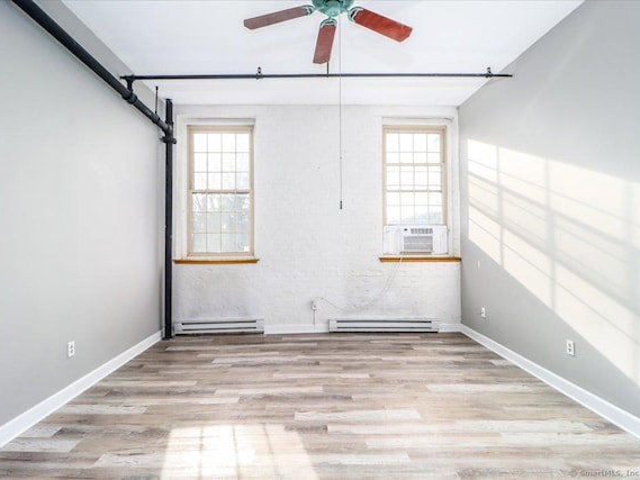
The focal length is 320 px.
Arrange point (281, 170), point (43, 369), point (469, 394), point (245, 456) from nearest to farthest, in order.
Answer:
point (245, 456) → point (43, 369) → point (469, 394) → point (281, 170)

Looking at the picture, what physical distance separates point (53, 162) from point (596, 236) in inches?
153

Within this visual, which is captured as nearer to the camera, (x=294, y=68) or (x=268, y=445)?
(x=268, y=445)

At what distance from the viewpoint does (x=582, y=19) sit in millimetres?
2416

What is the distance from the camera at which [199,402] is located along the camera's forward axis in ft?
7.63

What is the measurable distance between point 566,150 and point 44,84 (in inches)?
152

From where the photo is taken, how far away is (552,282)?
2.71 meters

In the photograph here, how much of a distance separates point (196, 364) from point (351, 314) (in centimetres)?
198

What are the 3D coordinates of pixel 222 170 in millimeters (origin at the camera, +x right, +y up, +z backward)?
(-1330, 943, -4276)

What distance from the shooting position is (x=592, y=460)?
1776 mm

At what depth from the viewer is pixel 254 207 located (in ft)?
13.7

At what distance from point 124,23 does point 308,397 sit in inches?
131

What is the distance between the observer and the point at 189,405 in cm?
229

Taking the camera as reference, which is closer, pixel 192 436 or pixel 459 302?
pixel 192 436

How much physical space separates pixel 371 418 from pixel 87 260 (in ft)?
8.20

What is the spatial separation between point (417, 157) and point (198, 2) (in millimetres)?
3146

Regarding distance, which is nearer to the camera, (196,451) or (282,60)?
(196,451)

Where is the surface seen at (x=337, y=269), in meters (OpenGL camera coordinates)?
(0.23, -0.38, -4.20)

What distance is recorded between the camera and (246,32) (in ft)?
8.88

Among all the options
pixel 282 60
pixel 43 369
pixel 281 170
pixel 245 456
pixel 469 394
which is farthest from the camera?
pixel 281 170

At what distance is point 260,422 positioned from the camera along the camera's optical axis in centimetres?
207

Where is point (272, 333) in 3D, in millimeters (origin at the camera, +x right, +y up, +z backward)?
(-615, -1198, -4088)

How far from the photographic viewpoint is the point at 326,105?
13.8ft
